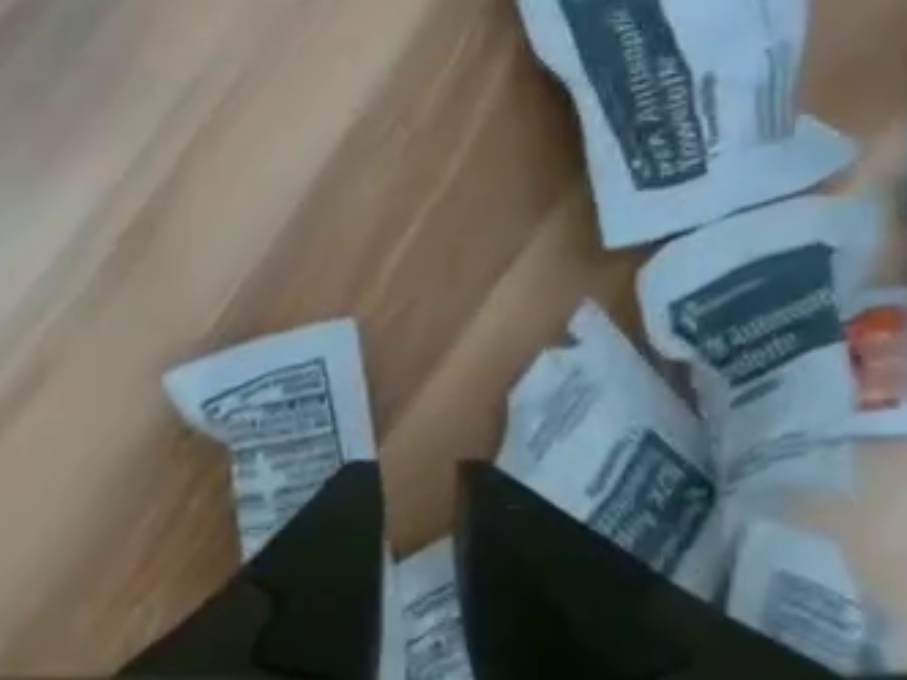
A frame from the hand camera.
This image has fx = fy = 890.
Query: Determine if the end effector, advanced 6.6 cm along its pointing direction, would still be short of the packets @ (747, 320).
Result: no
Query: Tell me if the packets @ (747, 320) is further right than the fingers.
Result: yes
